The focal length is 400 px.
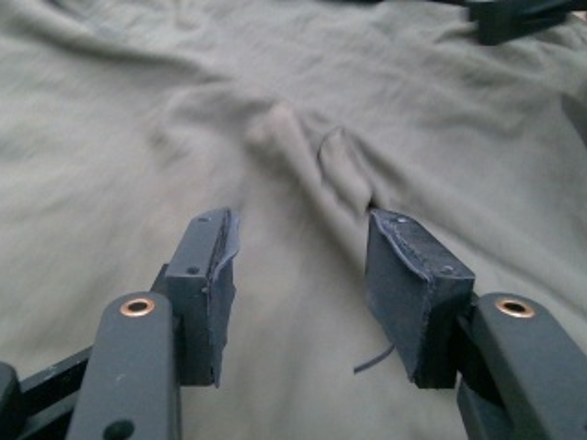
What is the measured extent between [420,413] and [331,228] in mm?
81

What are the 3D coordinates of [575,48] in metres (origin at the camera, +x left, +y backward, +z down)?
(-0.226, -0.336, -0.139)

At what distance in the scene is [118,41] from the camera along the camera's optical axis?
0.238m

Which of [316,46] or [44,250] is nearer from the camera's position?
[44,250]

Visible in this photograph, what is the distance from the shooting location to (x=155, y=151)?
191 millimetres

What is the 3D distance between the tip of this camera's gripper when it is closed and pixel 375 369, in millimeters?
63

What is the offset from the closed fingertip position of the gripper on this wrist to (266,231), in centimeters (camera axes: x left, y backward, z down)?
(1.4, -6.3, -0.2)

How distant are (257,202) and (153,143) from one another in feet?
0.201

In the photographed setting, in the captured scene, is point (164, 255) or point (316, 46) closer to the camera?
point (164, 255)

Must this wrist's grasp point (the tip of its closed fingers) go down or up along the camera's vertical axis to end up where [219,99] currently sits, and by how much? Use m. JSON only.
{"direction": "up", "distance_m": 0.075}

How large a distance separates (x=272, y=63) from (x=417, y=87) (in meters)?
0.096

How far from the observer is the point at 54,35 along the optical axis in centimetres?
22.9

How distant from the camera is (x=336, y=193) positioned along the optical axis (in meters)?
0.198

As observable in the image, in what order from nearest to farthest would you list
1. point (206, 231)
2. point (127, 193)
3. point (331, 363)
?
point (206, 231), point (331, 363), point (127, 193)

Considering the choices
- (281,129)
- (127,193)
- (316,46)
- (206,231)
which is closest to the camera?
(206,231)

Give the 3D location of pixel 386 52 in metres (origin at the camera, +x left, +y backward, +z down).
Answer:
(-0.065, -0.286, -0.119)

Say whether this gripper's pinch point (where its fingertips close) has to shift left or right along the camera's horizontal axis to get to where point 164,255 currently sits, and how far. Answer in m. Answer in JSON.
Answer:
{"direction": "left", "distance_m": 0.054}

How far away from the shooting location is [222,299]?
80 mm

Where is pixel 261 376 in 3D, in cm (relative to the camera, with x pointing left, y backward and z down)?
(1.1, -13.6, 5.4)

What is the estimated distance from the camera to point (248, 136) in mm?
209

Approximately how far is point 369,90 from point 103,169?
0.545 feet

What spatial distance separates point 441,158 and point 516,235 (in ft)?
0.184

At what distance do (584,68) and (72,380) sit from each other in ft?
1.275

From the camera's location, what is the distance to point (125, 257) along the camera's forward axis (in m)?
0.155

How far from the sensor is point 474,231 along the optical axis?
20.3 centimetres

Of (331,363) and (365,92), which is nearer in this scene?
(331,363)

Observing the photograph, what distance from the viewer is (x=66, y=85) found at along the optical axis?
0.679 feet
